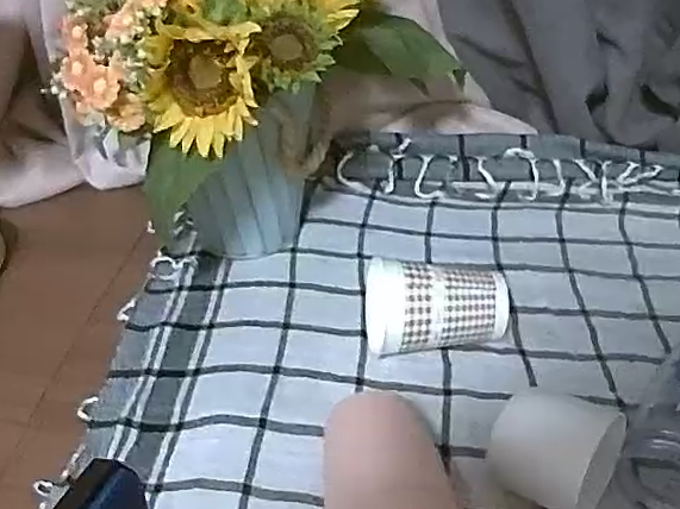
Question: In Hebrew reading order, which of the white cup at pixel column 550, row 445 or the dotted paper cup at pixel column 411, row 305 would be read first?
Answer: The white cup.

Question: If you index the photo as a matrix with rows counted from the top, does the white cup at pixel column 550, row 445 sit in an earlier row than the dotted paper cup at pixel column 411, row 305?
Answer: No.

